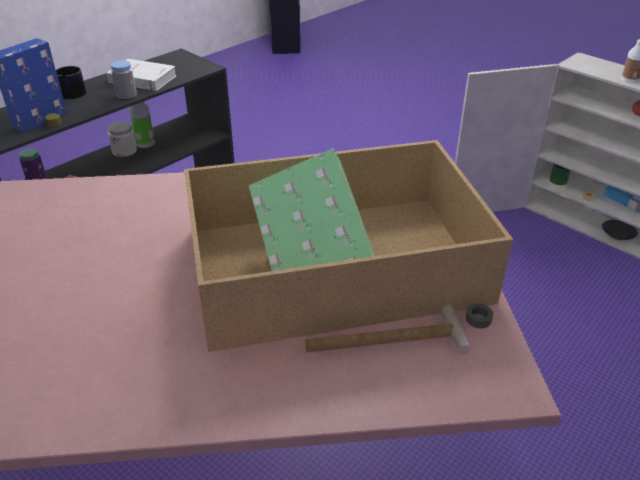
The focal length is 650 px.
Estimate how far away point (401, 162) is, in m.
1.56
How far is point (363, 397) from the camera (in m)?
1.16
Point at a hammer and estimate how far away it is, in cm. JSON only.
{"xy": [398, 335], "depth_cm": 125.1}
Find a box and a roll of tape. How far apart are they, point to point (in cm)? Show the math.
Box: pixel (310, 215), depth ≈ 132.7 cm
Roll of tape: pixel (476, 320), depth ≈ 128.8 cm
Offset in the image plane ≈ 39.0 cm
Depth offset = 132.7 - 128.8 = 3.9 cm
Total distance = √(offset in the image plane² + depth offset²) = √(39.0² + 3.9²) = 39.2 cm
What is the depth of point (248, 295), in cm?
118.3
